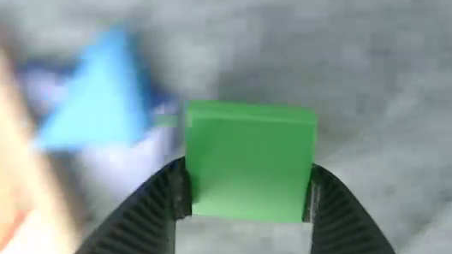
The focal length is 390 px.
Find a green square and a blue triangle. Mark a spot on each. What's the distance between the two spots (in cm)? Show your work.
Green square: pixel (248, 156), depth ≈ 11.1 cm
Blue triangle: pixel (93, 101), depth ≈ 11.0 cm
Offset in the image plane ≈ 4.7 cm
Depth offset = 11.1 - 11.0 = 0.1 cm
Distance = sqrt(offset in the image plane^2 + depth offset^2) = sqrt(4.7^2 + 0.1^2) = 4.7 cm
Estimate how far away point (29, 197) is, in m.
0.13
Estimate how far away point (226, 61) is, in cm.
11.9
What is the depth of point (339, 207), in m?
0.10
